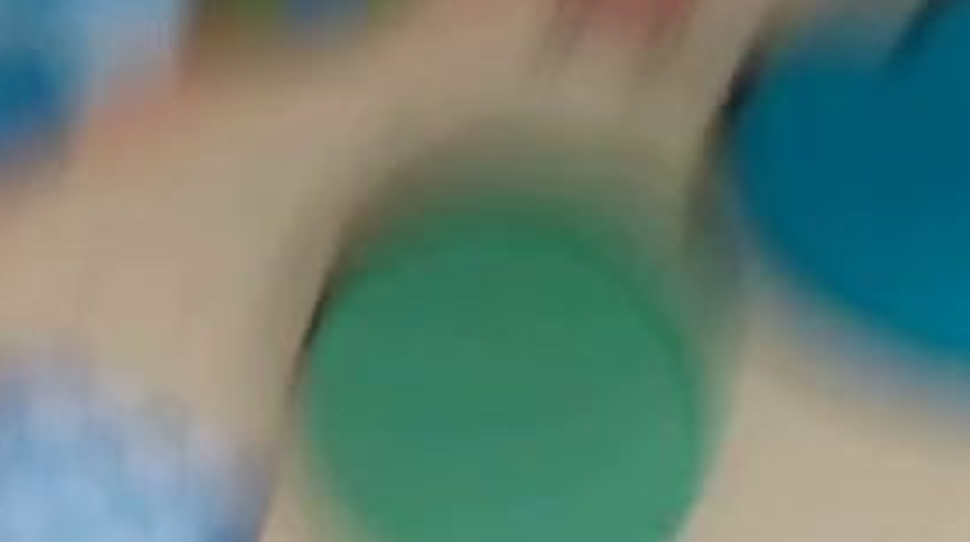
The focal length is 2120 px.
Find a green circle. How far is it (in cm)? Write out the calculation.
Position in the image: (502, 400)
Edges: (302, 395), (709, 395)
Span in pixels = 709 − 302 = 407 px
Real span ≈ 3.6 cm
Distance = focal length × real span / span in pixels = 2120 × 3.6 / 407 = 18.8 cm
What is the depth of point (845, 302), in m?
0.195
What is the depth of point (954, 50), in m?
0.195
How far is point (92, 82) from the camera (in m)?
0.191
